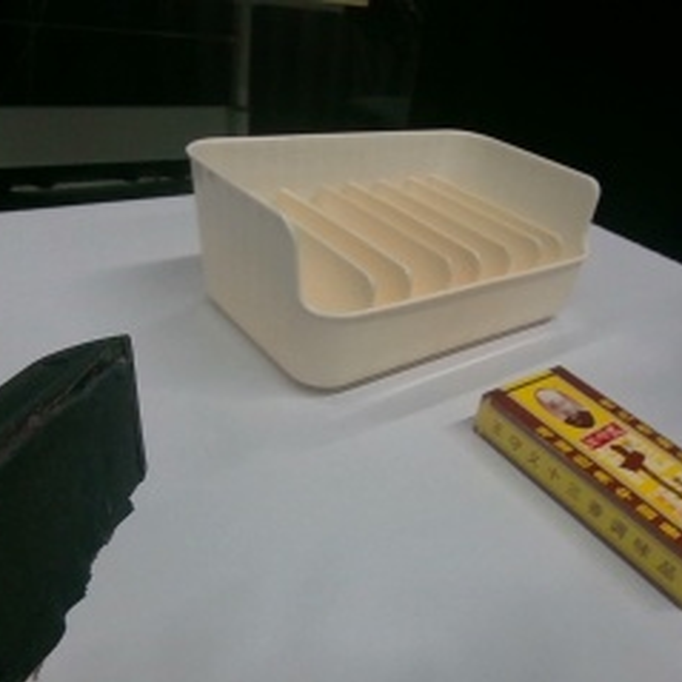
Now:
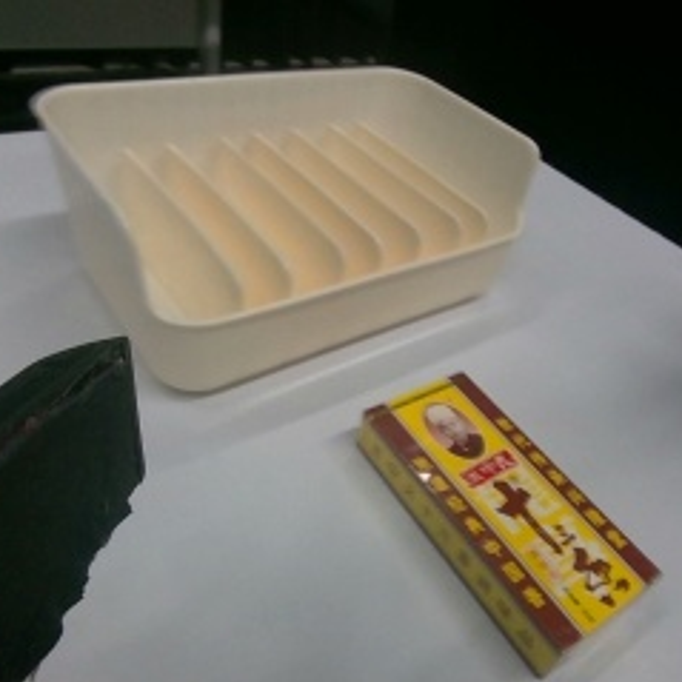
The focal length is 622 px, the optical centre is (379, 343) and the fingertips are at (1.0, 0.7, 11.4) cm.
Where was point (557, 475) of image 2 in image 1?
[664, 441]
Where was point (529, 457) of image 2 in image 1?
[636, 428]
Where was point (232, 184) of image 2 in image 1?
[341, 215]
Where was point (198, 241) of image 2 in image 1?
[328, 253]
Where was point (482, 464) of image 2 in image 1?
[597, 433]
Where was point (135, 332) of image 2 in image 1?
[272, 335]
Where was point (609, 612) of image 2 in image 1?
out of view
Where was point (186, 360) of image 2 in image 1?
[325, 355]
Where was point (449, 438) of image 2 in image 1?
[562, 413]
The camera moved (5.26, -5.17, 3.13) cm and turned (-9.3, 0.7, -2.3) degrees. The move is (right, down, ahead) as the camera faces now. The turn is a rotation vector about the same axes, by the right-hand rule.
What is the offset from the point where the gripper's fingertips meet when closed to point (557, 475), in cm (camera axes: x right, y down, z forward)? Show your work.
Same point in image 1: (664, 441)
Lens distortion: small
Without the rotation = (664, 441) rotated by (9.3, -0.7, 2.3) degrees = (649, 350)
Disparity in y = 350 - 475 = -125 px
Pixels from centre = 350 - 343 = 7 px
Depth = (focal length * move down - pixels from centre * move ahead) / disparity = (622 * (-5.17) - 7 * 3.13) / (-125) = (-3215.74 - 21.91) / (-125) = -3237.65 / (-125) = 25.9 cm
Right of the camera = (x - centre x) * depth / focal length = (557 - 379) * 25.9 / 622 = 7.4 cm
Down from the camera = (y - centre y) * depth / focal length = (475 - 343) * 25.9 / 622 = 5.5 cm
From the fingertips = (right, down, depth) - fingertips = (7.4, 5.5, 25.9) - (1.0, 0.7, 11.4) = (6.4, 4.8, 14.5) cm
If I closed now, would that point be between the fingertips? no
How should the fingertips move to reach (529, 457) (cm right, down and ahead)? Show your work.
Same point in image 1: (636, 428)
Lens distortion: small
Without the rotation = (636, 428) rotated by (9.3, -0.7, 2.3) degrees = (623, 336)
Disparity in y = 336 - 457 = -121 px
Pixels from centre = 336 - 343 = -7 px
Depth = (focal length * move down - pixels from centre * move ahead) / disparity = (622 * (-5.17) - (-7) * 3.13) / (-121) = (-3215.74 - (-21.91)) / (-121) = -3193.83 / (-121) = 26.4 cm
Right of the camera = (x - centre x) * depth / focal length = (529 - 379) * 26.4 / 622 = 6.4 cm
Down from the camera = (y - centre y) * depth / focal length = (457 - 343) * 26.4 / 622 = 4.8 cm
From the fingertips = (right, down, depth) - fingertips = (6.4, 4.8, 26.4) - (1.0, 0.7, 11.4) = (5.4, 4.1, 15.0) cm
If I closed now, would that point be between the fingertips? no
